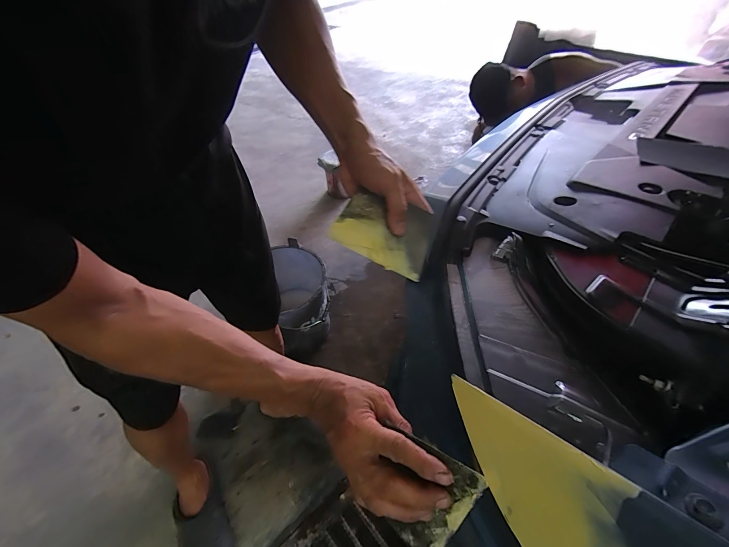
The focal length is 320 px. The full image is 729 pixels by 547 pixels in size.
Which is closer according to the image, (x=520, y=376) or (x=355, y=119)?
(x=520, y=376)

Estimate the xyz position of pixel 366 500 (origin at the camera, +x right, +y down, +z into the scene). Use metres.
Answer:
(0.002, 0.211, 0.293)

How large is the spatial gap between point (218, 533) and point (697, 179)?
46.91 inches

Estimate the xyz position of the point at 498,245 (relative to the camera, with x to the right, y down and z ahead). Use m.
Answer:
(0.200, -0.041, 0.470)

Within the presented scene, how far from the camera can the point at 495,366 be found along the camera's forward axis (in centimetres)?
34.8

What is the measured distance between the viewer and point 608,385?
0.999 feet

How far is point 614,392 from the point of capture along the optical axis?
299mm

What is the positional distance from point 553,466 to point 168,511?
985mm

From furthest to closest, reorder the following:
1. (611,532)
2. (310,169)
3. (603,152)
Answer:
(310,169) > (603,152) > (611,532)

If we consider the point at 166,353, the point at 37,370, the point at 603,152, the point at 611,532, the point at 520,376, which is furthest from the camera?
the point at 37,370

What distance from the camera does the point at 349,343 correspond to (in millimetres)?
1258

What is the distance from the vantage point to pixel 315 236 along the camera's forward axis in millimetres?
1599

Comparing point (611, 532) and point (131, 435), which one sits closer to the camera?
point (611, 532)

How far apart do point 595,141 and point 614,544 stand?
671mm

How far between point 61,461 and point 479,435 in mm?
1259

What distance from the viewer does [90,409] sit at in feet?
3.306

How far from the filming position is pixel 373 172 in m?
0.368

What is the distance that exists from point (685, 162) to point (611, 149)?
105 millimetres

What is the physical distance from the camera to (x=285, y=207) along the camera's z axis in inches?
83.65

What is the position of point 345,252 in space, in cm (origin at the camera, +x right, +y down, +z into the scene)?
(-8.9, -9.7, 146.9)

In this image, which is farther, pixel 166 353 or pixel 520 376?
pixel 520 376

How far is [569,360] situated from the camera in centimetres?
33.3

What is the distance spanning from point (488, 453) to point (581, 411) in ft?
0.331
